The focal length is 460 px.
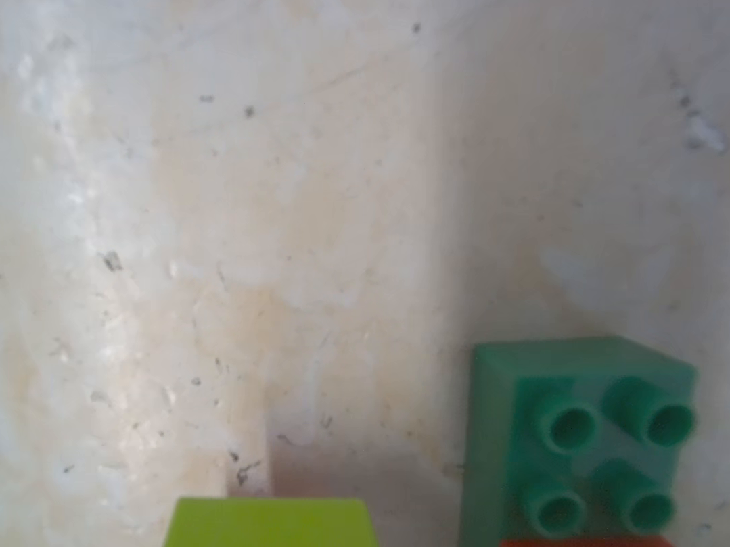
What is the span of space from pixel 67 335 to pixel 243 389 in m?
0.041

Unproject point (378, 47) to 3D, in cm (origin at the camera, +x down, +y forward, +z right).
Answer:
(-3.7, 9.2, 0.1)

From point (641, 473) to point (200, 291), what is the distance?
9.0cm

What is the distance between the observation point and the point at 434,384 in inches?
4.07

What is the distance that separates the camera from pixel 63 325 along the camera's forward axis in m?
0.089

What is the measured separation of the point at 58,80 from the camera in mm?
83

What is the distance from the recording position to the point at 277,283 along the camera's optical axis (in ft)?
0.311

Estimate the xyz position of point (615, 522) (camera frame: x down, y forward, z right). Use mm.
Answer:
(45, 92, 46)

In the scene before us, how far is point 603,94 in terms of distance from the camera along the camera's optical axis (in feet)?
0.328

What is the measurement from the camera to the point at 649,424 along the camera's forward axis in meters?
0.092

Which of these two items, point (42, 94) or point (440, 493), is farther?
point (440, 493)

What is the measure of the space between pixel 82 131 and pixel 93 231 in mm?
18

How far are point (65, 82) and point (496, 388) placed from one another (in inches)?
3.94

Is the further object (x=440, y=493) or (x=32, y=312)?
(x=440, y=493)

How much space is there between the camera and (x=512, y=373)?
0.296 ft

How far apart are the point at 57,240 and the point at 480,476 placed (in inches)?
3.98

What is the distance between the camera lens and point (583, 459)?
90 mm

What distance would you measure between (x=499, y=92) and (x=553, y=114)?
0.036ft

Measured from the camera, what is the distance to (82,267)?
8.8cm

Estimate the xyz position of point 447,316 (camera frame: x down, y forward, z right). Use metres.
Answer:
(0.009, 0.102, 0.016)
